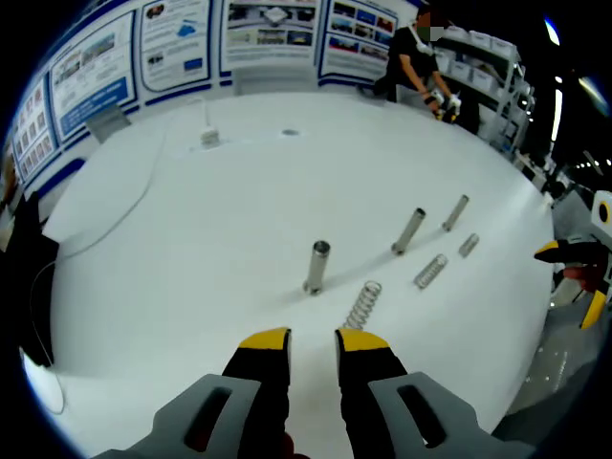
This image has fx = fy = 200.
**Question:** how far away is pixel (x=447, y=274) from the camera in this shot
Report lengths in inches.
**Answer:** Its depth is about 7.5 inches.

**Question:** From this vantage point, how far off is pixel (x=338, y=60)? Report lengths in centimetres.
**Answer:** Estimated at 159.3 centimetres.

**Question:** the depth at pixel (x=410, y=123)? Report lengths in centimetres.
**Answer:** Around 65.1 centimetres.

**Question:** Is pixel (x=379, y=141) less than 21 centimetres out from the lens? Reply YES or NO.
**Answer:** NO

